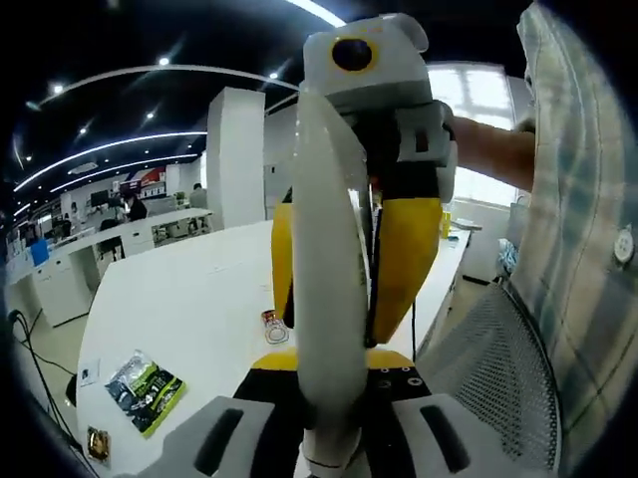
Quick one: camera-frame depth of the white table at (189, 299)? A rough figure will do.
It's roughly 42 centimeters from the lens.
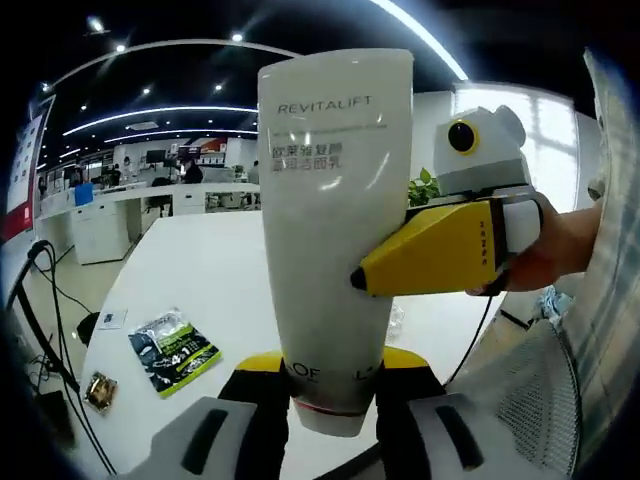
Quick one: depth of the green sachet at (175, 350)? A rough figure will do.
It's roughly 22 centimeters from the lens.
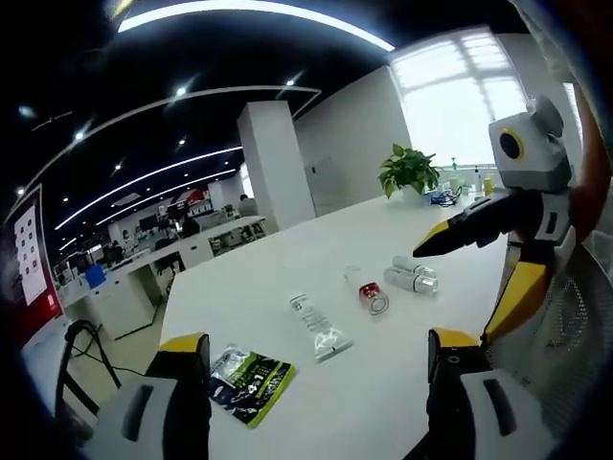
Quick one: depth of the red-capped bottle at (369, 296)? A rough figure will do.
It's roughly 34 centimeters from the lens.
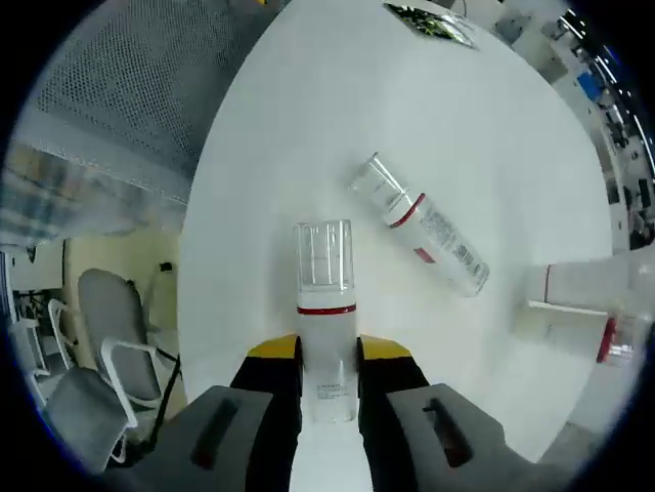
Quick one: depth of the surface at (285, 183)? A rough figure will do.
It's roughly 14 centimeters from the lens.
